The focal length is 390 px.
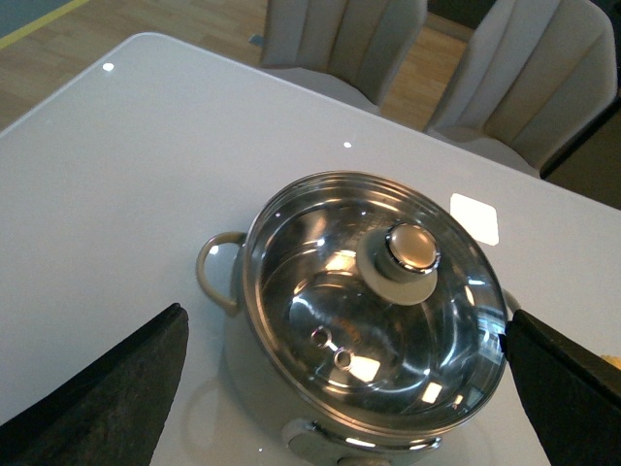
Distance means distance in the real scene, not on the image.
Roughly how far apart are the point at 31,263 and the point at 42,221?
56mm

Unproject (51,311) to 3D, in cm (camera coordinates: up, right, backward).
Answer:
(-7.2, -25.8, -38.4)

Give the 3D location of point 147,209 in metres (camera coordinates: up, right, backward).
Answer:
(0.037, -0.203, -0.486)

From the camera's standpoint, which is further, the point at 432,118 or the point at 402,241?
the point at 432,118

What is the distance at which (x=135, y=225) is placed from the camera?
0.466 metres

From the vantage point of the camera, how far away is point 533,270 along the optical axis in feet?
2.006

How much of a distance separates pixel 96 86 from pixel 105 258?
1.056ft

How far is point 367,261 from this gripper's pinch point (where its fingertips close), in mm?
200

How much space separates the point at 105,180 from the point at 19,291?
17.1cm

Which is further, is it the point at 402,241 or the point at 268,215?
the point at 268,215

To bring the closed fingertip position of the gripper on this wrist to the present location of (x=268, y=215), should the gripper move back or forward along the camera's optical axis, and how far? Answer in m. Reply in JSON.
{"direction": "forward", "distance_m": 0.237}

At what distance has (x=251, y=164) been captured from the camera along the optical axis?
58.3 cm

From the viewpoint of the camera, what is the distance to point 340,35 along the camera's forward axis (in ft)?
4.286

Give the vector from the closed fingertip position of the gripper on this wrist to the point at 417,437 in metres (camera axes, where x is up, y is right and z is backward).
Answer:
(-0.111, 0.064, -0.156)

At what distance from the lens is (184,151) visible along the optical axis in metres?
0.562

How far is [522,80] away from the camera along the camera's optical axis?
3.994 feet

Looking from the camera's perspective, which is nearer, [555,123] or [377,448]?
[377,448]

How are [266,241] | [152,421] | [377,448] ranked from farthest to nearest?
[266,241] > [377,448] > [152,421]

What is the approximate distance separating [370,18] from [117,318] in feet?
3.932

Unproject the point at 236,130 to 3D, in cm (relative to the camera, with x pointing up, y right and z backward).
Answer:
(17.3, -11.7, -61.8)

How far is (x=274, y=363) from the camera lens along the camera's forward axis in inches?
10.42

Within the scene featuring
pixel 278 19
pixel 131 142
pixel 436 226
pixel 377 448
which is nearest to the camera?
pixel 377 448

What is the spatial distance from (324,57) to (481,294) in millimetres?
1240

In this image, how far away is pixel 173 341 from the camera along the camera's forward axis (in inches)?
3.57

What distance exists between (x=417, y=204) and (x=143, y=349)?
1.152ft

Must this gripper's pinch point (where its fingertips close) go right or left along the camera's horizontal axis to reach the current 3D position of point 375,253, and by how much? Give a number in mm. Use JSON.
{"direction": "right", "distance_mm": 42}

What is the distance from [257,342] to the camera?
0.275 m
